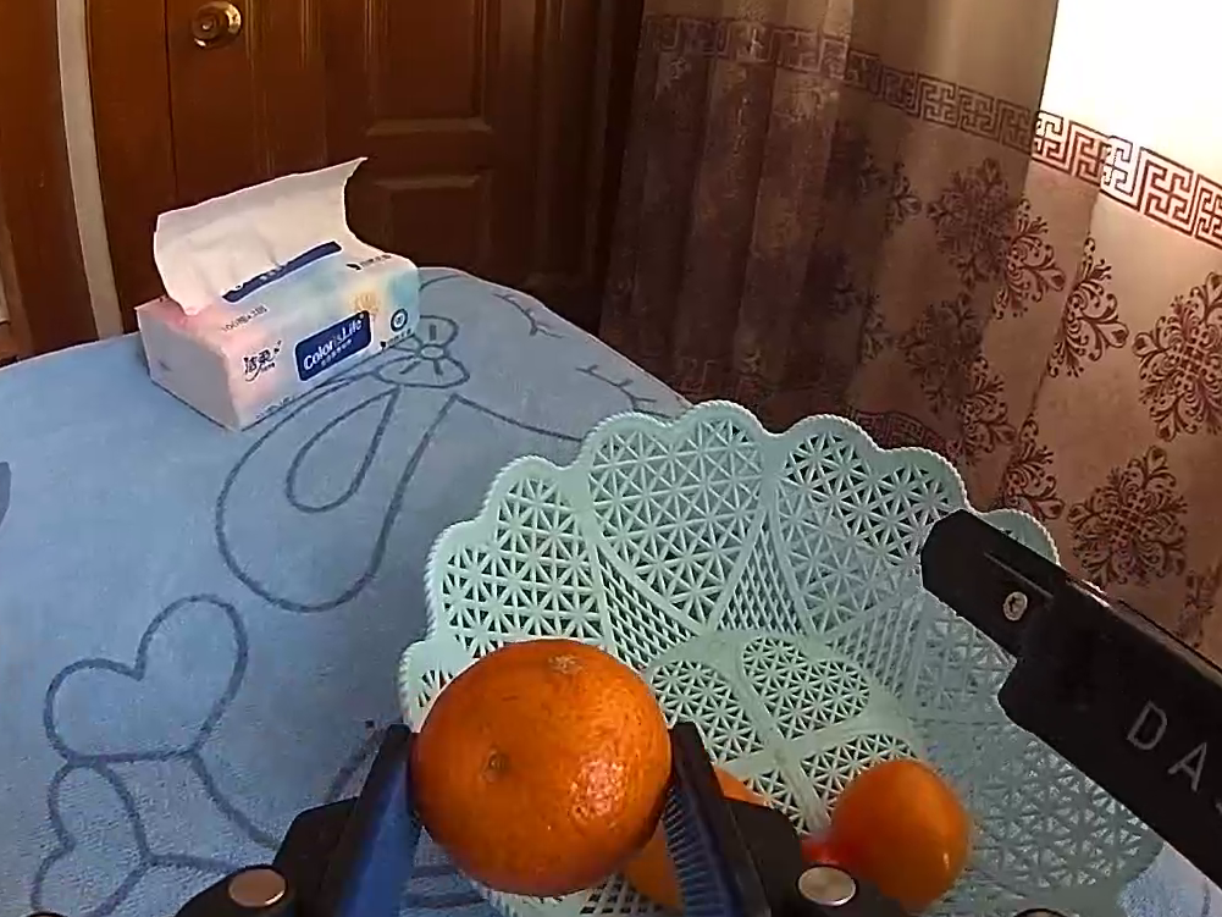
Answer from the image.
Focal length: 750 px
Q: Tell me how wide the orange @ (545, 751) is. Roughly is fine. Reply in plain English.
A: The orange @ (545, 751) has a width of 39 millimeters.
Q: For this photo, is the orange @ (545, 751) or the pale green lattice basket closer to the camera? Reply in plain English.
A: Of the two, the orange @ (545, 751) and the pale green lattice basket, the one nearest the camera is the orange.
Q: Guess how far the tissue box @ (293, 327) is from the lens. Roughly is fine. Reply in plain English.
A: Seen from the camera, the tissue box @ (293, 327) lies at a depth of 333 millimeters.
